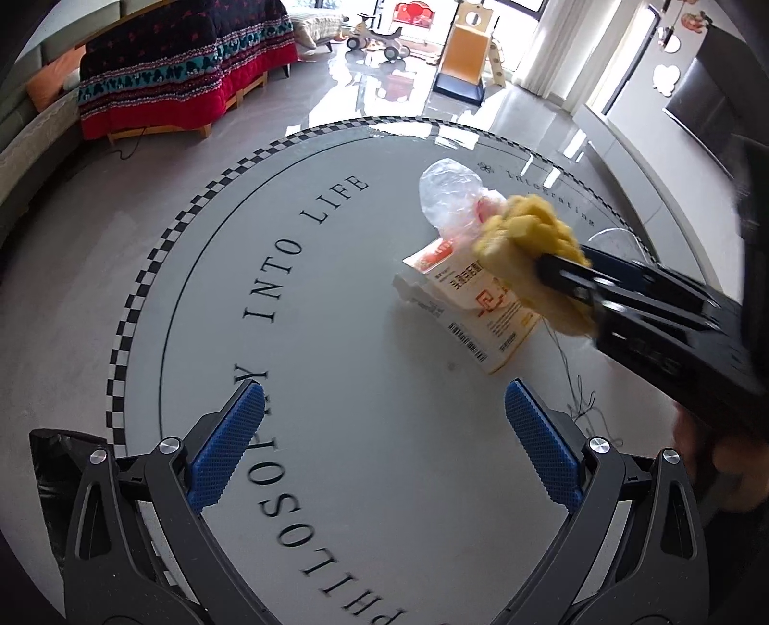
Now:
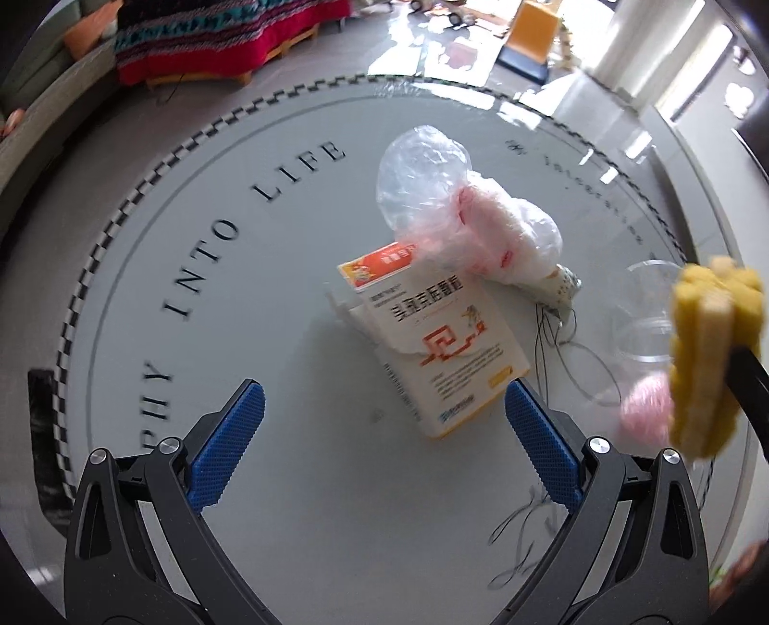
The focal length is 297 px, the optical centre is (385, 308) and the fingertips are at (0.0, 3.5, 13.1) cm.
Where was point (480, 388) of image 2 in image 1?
[517, 327]
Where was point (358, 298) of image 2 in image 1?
[425, 278]
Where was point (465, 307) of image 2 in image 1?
[492, 278]
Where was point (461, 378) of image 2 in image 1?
[504, 322]
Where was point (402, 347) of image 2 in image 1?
[464, 305]
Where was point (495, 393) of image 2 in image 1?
[527, 330]
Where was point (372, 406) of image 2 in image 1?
[445, 361]
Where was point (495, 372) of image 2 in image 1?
[523, 316]
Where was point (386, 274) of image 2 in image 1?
[439, 261]
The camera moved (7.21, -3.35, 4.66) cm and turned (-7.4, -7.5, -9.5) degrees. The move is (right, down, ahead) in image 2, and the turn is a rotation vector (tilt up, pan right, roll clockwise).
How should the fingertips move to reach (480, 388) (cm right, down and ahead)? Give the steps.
Same point in image 1: (517, 327)
Lens distortion: too large to triangulate
Depth by eye ≈ 14.1 cm
Right of the camera ≈ 4.8 cm
Down from the camera ≈ 4.1 cm
From the fingertips = (right, down, depth) − fingertips = (4.8, 4.1, 14.1) − (0.0, 3.5, 13.1) = (4.8, 0.6, 1.0) cm
Between the fingers? maybe
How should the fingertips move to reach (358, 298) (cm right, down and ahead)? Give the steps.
Same point in image 1: (425, 278)
Lens distortion: small
Without the rotation = (425, 278) rotated by (7.4, 7.5, 9.5) degrees = (475, 248)
Parallax in x = 475 − 358 = 117 px
Pixels from centre = 475 − 385 = 90 px
Depth = (focal length × move right − pixels from centre × move ahead) / parallax = (297 × 7.21 − 90 × 4.66) / 117 = (2141.37 − 419.4) / 117 = 1721.97 / 117 = 14.7 cm
Right of the camera = (x − centre x) × depth / focal length = (358 − 385) × 14.7 / 297 = -1.3 cm
Down from the camera = (y − centre y) × depth / focal length = (298 − 308) × 14.7 / 297 = -0.5 cm
From the fingertips = (right, down, depth) − fingertips = (-1.3, -0.5, 14.7) − (0.0, 3.5, 13.1) = (-1.3, -4.0, 1.6) cm
Between the fingers? no
